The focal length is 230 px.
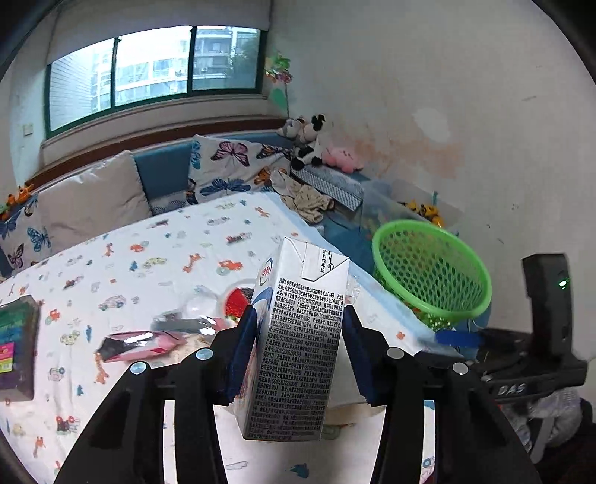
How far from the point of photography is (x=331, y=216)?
46.40 inches

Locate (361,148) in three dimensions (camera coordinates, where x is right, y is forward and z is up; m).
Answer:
(0.376, 1.199, 0.611)

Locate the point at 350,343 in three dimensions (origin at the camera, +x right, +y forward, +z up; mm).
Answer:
(24, 97, -41)

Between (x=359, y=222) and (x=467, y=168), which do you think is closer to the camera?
(x=467, y=168)

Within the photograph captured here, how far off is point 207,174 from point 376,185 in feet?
2.748

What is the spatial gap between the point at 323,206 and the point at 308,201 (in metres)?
0.084

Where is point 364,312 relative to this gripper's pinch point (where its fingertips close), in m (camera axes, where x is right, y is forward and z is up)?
(0.101, 0.194, -0.053)

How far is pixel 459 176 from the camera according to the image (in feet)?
2.602

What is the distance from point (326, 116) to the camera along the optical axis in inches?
47.89

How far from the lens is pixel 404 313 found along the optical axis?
12.66 inches

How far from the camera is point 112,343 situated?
0.586ft

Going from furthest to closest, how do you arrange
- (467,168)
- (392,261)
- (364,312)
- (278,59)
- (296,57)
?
(296,57)
(278,59)
(467,168)
(392,261)
(364,312)

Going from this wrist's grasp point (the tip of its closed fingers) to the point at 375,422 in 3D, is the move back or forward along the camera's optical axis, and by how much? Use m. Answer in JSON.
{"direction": "forward", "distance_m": 0.063}

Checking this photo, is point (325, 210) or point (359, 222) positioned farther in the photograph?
point (325, 210)

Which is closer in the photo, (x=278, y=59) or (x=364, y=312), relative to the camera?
(x=364, y=312)

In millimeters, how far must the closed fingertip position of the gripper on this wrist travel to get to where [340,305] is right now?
29

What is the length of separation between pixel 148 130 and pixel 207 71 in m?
0.772

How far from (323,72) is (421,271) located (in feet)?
4.614

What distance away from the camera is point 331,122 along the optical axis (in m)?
1.290

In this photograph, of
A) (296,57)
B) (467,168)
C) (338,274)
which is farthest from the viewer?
(296,57)

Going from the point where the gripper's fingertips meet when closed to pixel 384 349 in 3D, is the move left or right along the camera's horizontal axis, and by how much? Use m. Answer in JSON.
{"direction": "right", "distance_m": 0.035}

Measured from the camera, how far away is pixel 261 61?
1.557 meters

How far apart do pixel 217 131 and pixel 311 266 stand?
1.567m

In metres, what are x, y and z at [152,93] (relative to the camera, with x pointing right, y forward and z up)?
(-1.188, 1.255, 1.320)

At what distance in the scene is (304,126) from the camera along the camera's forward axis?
1.292 meters

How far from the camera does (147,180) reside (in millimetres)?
969

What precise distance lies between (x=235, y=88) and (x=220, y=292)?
206.9 centimetres
